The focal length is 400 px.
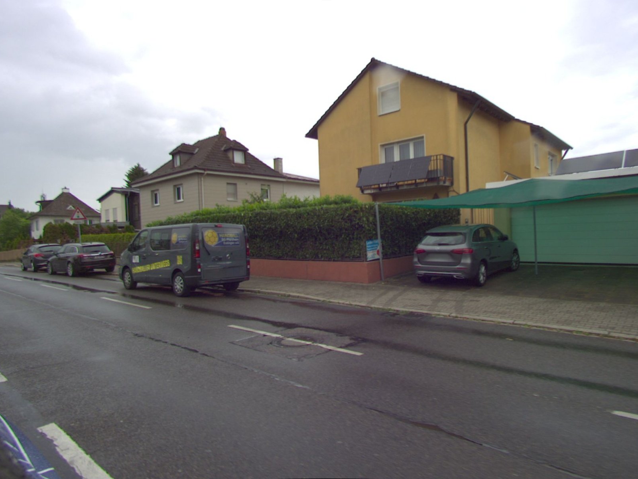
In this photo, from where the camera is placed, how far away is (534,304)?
8.05m

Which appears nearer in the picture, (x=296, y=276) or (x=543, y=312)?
(x=543, y=312)

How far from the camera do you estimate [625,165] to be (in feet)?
37.7

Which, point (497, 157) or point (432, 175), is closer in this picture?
point (432, 175)

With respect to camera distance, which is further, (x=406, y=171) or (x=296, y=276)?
(x=406, y=171)

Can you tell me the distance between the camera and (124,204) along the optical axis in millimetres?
47192

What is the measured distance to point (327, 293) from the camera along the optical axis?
10.7 m

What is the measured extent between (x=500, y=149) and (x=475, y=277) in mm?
13161

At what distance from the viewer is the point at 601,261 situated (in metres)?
12.2

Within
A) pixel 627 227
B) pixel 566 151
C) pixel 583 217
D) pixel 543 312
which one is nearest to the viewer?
pixel 543 312

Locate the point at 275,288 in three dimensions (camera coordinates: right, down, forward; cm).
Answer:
(-131, 145, 1207)

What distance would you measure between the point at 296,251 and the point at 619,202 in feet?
33.5

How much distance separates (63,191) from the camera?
205 feet

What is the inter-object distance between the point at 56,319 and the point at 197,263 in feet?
10.7

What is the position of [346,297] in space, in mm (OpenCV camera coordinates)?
(704, 1451, 10187)

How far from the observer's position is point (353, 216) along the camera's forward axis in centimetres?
1162

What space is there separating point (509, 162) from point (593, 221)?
834 centimetres

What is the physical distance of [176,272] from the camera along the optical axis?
36.5ft

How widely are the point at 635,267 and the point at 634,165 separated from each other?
9.67ft

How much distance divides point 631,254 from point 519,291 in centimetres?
529

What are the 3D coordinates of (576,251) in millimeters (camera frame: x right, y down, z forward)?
(8359, 384, 12697)

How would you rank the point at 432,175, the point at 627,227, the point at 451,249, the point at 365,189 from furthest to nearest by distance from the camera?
1. the point at 365,189
2. the point at 432,175
3. the point at 627,227
4. the point at 451,249

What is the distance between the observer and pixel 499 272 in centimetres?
1191
